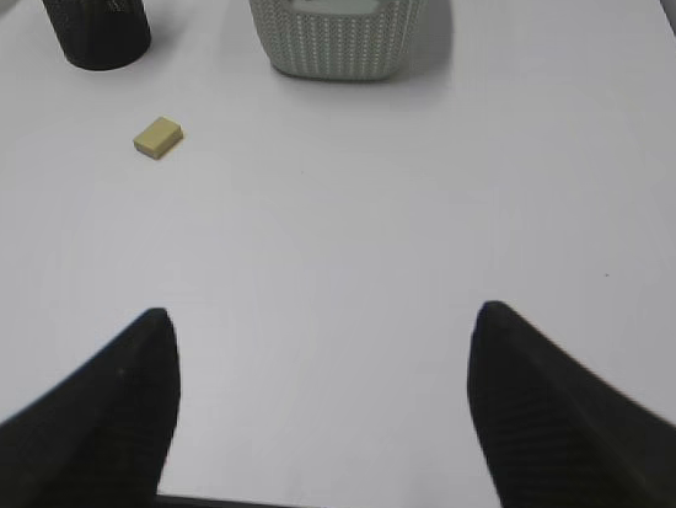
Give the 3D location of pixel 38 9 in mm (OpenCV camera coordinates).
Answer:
(-287, -235, 571)

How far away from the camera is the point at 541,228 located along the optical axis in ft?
1.390

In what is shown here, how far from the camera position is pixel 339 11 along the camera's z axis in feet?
1.482

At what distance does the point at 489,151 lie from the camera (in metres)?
0.465

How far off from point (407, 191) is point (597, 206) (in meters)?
0.136

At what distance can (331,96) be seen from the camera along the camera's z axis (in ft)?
1.649

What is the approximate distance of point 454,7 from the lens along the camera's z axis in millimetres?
571

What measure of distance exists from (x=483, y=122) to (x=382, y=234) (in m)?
0.141

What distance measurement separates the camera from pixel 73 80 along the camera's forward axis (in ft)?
1.684

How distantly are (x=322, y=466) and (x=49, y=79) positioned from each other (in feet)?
1.314

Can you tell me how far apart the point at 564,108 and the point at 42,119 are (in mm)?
426

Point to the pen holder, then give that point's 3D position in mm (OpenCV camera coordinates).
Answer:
(87, 10), at (-203, -198, 484)

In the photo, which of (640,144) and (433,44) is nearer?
(640,144)

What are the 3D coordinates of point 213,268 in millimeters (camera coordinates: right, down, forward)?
(-84, 10, 405)

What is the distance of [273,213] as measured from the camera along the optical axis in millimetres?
431

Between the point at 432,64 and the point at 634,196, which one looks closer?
the point at 634,196

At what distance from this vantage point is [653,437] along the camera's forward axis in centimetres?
7.6

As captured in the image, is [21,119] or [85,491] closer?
[85,491]
